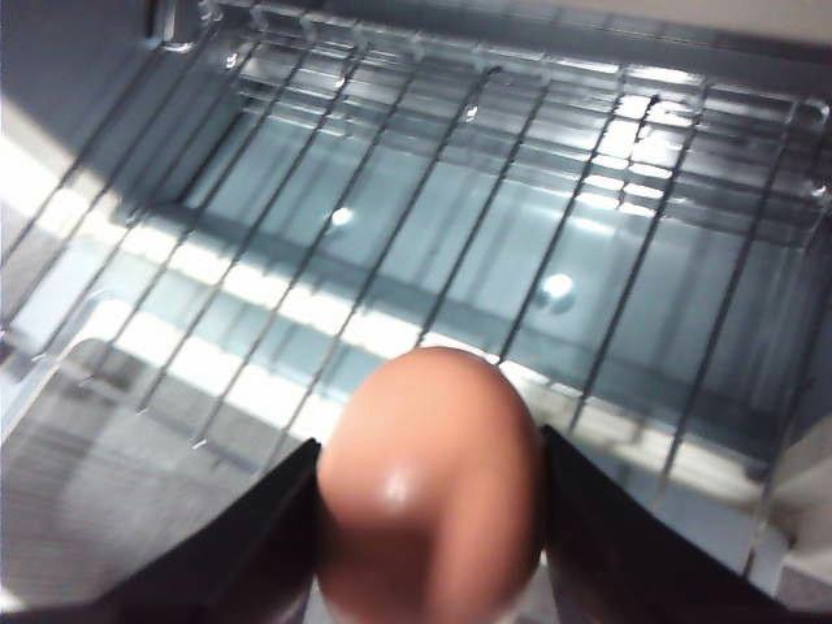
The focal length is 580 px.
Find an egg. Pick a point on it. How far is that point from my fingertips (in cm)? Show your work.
Where the fingertips would meet: pixel (431, 451), depth: about 12.3 cm
Egg: pixel (432, 460), depth: about 8.8 cm
Ahead = object depth - fingertip depth = 8.8 - 12.3 = -3.5 cm
Right of the fingertips: about 0.0 cm
Down from the fingertips: about -0.7 cm
Distance = sqrt(ahead^2 + right^2 + down^2) = sqrt((-3.5)^2 + 0.0^2 + (-0.7)^2) = 3.6 cm
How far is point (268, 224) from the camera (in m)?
0.263
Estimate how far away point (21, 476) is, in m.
0.260
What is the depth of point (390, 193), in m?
0.256
